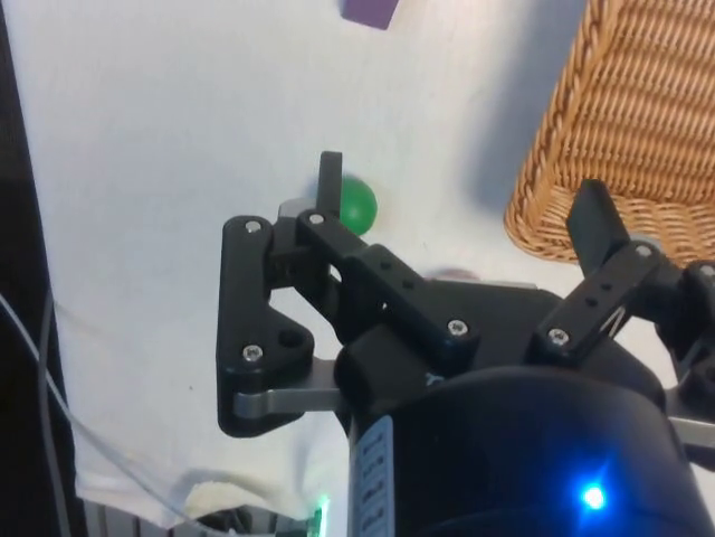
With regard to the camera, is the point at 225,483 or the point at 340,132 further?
the point at 225,483

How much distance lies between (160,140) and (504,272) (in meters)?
0.28

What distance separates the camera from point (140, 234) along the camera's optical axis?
1.766 feet

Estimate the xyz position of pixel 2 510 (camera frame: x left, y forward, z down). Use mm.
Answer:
(432, 829, 279)

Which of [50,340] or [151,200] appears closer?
[151,200]

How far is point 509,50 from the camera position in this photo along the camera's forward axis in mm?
431

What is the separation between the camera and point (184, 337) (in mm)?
611

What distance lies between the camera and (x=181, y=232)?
53.6 centimetres

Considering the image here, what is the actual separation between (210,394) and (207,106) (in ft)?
0.99

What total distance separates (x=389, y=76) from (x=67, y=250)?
0.976ft

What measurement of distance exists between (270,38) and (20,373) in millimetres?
426

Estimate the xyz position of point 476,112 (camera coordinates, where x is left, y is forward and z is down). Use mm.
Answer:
(-79, 459, -113)

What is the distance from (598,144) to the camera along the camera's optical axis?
17.97 inches

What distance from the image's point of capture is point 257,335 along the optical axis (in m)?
0.14

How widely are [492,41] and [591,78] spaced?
0.217ft

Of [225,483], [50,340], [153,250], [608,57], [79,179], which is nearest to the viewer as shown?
[608,57]

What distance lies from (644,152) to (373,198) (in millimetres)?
185

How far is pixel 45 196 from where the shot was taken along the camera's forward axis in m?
0.52

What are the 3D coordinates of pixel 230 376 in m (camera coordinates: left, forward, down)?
(0.026, 0.136, 0.019)

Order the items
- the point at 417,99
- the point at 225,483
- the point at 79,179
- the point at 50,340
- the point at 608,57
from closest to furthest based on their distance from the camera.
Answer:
1. the point at 608,57
2. the point at 417,99
3. the point at 79,179
4. the point at 50,340
5. the point at 225,483

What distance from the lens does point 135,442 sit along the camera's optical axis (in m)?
0.71

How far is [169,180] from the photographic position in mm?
505

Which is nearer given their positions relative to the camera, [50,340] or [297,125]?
[297,125]
